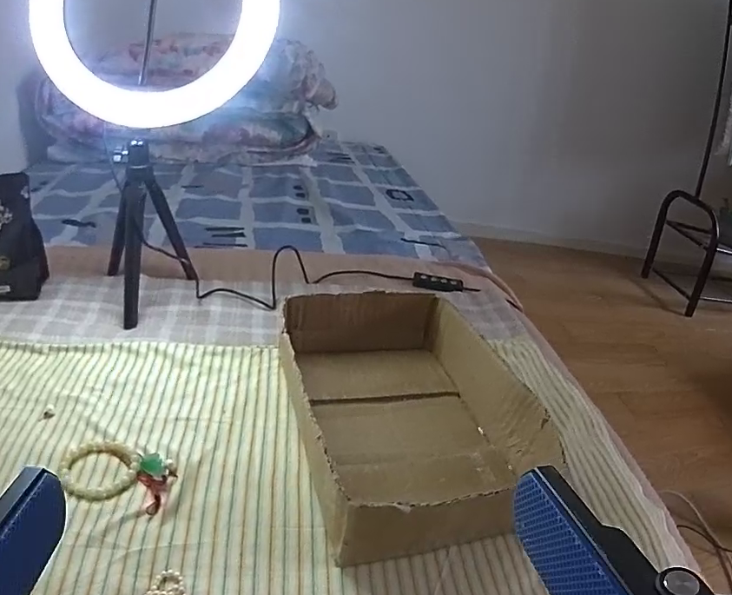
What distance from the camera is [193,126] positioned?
121.1cm

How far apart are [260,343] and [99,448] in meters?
0.213

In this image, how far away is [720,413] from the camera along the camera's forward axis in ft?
3.735

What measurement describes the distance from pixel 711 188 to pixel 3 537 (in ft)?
7.903

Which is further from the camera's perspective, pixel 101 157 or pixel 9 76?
pixel 101 157

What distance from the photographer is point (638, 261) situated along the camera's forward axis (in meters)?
2.076

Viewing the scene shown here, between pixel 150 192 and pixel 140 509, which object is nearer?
pixel 140 509

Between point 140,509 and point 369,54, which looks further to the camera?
point 369,54

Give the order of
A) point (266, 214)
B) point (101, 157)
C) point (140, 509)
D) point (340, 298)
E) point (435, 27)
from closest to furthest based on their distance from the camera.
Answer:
point (140, 509), point (340, 298), point (266, 214), point (101, 157), point (435, 27)

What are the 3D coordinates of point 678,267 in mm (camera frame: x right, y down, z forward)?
(1386, -141, 2067)

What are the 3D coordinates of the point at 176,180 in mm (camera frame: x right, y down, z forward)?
(-409, -261, 1100)

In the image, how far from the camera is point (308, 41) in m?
1.580

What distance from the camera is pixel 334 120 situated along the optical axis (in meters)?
1.726

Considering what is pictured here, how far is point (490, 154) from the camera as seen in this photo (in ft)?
6.123

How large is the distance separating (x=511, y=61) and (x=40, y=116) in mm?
1497

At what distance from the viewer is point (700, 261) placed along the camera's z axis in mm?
2101

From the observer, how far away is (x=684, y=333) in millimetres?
1520

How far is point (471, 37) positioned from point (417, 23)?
0.644 ft

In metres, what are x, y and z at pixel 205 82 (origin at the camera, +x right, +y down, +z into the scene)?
(-0.155, -0.217, 0.489)

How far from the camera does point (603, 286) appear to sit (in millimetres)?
1764

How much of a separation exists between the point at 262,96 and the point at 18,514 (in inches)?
49.22

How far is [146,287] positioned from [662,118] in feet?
6.805

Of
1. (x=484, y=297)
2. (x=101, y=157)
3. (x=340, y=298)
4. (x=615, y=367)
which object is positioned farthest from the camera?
(x=615, y=367)
